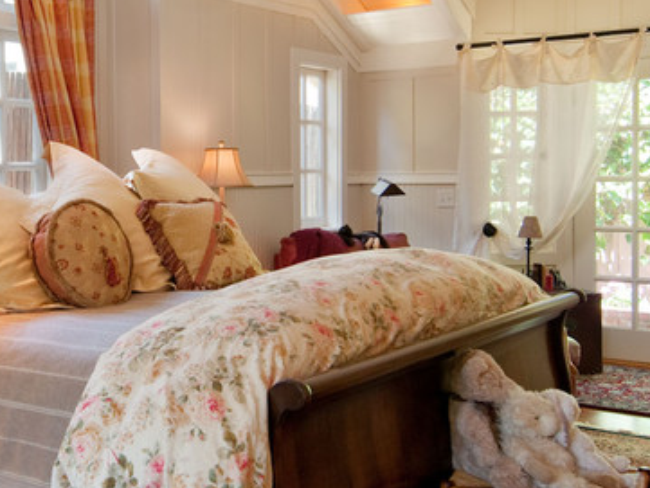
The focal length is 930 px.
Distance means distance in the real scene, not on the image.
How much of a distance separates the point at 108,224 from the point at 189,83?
212 centimetres

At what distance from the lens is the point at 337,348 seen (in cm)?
218

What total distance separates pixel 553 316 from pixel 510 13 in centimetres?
347

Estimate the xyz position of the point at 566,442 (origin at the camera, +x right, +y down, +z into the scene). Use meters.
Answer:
(0.58, 0.49, 2.47)

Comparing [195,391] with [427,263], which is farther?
[427,263]

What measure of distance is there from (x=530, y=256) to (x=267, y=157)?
1844 mm

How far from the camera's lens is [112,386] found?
2.08m

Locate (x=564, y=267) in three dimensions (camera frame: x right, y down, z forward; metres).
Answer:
(1.53, 0.14, 6.49)

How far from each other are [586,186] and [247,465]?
15.6 ft

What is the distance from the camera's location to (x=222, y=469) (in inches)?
74.5

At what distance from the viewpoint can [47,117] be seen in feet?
14.4

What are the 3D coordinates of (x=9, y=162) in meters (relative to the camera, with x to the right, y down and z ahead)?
(-1.54, -0.39, 4.35)

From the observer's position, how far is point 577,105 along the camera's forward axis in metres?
6.22

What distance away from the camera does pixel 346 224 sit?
6.60m

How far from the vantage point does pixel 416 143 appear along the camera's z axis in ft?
22.1

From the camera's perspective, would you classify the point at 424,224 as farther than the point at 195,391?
Yes

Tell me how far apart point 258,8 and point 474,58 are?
1.61m

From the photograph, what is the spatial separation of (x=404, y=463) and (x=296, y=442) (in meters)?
0.56

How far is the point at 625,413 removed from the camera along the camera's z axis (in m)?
5.11

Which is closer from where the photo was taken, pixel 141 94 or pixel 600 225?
pixel 141 94

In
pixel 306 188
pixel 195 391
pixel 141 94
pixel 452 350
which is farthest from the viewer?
pixel 306 188

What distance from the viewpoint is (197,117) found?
509 cm

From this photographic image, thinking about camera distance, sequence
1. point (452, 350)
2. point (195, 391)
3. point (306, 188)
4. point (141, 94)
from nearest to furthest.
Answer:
point (195, 391), point (452, 350), point (141, 94), point (306, 188)
